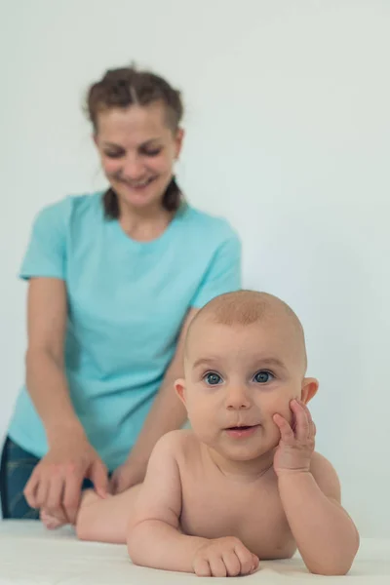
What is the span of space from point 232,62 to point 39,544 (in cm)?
141

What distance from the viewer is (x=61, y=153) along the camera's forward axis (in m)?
2.20

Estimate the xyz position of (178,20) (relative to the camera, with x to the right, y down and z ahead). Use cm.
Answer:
(-4, -74, 216)

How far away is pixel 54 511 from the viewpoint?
1379 millimetres

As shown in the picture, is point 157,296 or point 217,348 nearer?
point 217,348

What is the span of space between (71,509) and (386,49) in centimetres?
135

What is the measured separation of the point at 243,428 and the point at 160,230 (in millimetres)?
874

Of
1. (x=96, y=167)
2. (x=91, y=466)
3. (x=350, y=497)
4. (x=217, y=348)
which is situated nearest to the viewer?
(x=217, y=348)

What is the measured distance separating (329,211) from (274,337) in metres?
1.09

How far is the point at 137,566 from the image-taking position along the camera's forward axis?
0.94 meters

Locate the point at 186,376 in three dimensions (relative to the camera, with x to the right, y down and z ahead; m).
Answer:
(-0.01, 0.11, 0.99)

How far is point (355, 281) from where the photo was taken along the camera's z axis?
1.95 m

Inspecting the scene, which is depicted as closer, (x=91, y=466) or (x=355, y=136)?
(x=91, y=466)

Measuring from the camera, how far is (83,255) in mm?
1731

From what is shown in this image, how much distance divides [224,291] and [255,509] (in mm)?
688

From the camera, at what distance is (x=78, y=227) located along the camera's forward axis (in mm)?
1749

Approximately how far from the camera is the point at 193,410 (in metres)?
0.97

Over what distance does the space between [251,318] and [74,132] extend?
1392 millimetres

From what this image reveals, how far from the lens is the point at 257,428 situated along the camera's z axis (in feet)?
3.06

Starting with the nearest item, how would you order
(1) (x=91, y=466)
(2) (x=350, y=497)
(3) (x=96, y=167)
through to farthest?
(1) (x=91, y=466) < (2) (x=350, y=497) < (3) (x=96, y=167)

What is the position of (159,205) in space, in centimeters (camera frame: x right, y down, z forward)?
(-8, -19, 175)

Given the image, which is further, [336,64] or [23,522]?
[336,64]

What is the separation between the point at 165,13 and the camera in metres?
2.17
